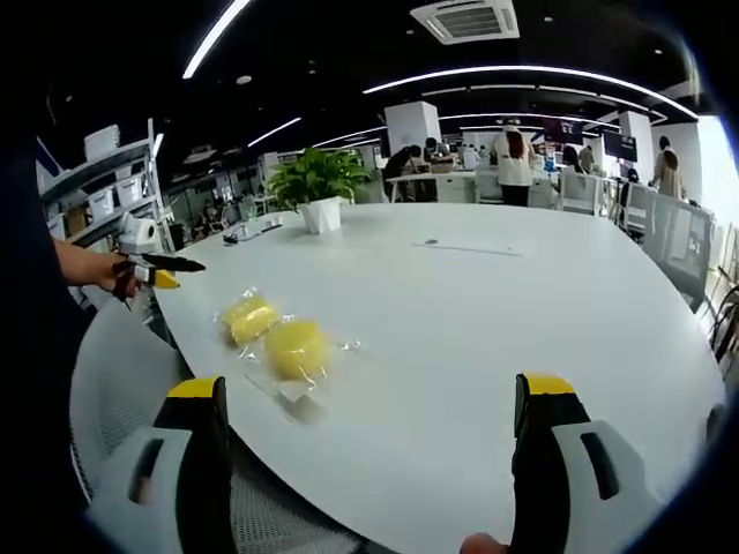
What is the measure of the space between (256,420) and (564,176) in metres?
2.915

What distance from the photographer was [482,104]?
14.861 feet

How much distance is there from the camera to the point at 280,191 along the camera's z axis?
840 millimetres

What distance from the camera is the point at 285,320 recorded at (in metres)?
0.392

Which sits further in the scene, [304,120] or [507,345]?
[304,120]

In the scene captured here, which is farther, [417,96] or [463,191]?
[417,96]

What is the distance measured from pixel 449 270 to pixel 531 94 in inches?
226.31

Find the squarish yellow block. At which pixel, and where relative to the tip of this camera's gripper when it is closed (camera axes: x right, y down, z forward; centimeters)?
(248, 319), offset (-20.2, 1.7, 21.5)

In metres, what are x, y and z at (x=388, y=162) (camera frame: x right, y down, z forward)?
(0.305, -1.953, 3.972)

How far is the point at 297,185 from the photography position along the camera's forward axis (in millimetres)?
812

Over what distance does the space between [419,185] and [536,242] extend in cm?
355.7

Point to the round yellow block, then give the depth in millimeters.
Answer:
[297,347], 264 millimeters

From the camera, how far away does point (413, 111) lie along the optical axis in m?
4.546

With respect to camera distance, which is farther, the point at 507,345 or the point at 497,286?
the point at 497,286

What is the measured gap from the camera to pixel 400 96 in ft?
14.149

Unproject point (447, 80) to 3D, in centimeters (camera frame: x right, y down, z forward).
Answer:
(149.9, -379.8, 350.2)

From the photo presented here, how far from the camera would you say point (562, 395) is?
0.229 ft

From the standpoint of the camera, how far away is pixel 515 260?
0.479m

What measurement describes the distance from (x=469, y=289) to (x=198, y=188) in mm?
6665
